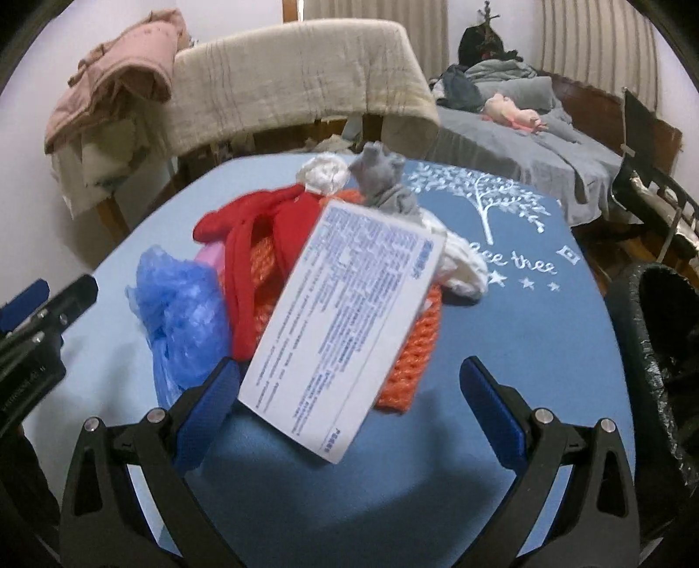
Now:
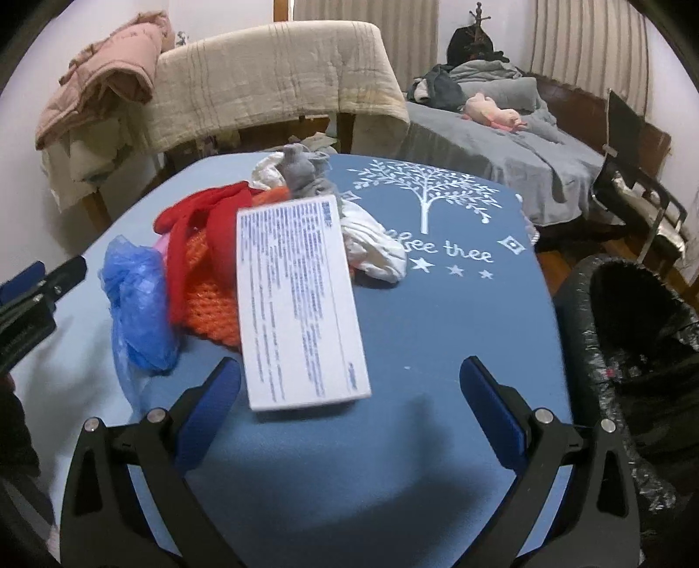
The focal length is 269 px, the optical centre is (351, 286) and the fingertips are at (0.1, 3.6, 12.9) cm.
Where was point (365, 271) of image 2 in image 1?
[452, 289]
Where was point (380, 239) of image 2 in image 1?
[469, 254]
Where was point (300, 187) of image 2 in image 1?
[380, 192]
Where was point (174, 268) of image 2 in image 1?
[241, 290]
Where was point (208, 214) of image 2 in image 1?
[273, 220]
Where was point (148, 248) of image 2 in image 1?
[197, 263]
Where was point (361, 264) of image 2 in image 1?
[449, 281]
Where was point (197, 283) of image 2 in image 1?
[260, 304]
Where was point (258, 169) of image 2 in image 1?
[305, 171]
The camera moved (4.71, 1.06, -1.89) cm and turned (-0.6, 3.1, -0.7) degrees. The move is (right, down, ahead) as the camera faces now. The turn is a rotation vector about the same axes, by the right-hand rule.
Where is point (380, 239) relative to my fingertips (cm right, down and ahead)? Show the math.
Match in image 1: (469, 254)
Lens distortion: too large to triangulate
Depth ≈ 18.4 cm
Right of the camera = (x - centre x) * depth / focal length = (380 - 351) * 18.4 / 269 = 2.0 cm
Down from the camera = (y - centre y) * depth / focal length = (239 - 286) * 18.4 / 269 = -3.2 cm
From the fingertips = (right, down, depth) - fingertips = (2.0, -3.2, 18.4) - (0.1, 3.6, 12.9) = (1.9, -6.8, 5.5) cm
If I closed now, would that point be between the fingertips? no
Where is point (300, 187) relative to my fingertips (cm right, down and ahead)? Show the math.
Match in image 1: (380, 192)
Lens distortion: small
Without the rotation = (380, 192) rotated by (0.6, -3.1, 0.7) degrees = (367, 190)
Shift in x = 367 - 300 = 67 px
Pixels from centre = 367 - 351 = 16 px
Depth = (focal length * move right - pixels from centre * move ahead) / shift = (269 * 4.71 - 16 * (-1.89)) / 67 = (1266.99 - (-30.24)) / 67 = 1297.23 / 67 = 19.4 cm
Right of the camera ≈ -3.9 cm
Down from the camera ≈ -7.6 cm
From the fingertips = (right, down, depth) - fingertips = (-3.9, -7.6, 19.4) - (0.1, 3.6, 12.9) = (-4.0, -11.2, 6.5) cm
If I closed now, would that point be between the fingertips? no
